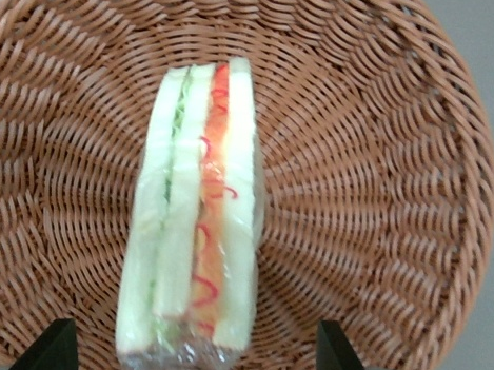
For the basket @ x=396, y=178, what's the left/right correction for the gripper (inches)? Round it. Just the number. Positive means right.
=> +4
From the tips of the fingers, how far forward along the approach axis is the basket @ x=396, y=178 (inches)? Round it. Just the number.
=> 3
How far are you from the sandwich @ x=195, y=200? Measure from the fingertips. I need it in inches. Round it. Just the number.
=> 2
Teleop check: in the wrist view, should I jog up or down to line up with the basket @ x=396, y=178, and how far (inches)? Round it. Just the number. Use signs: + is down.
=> -2
